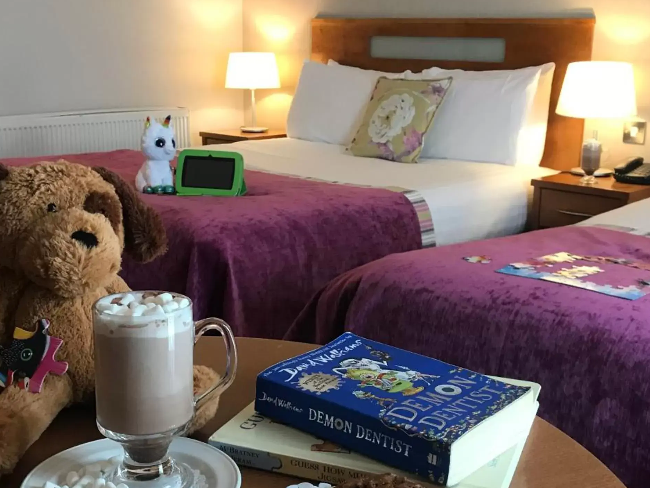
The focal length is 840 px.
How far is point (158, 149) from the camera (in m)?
2.811
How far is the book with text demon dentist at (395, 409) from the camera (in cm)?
96.0
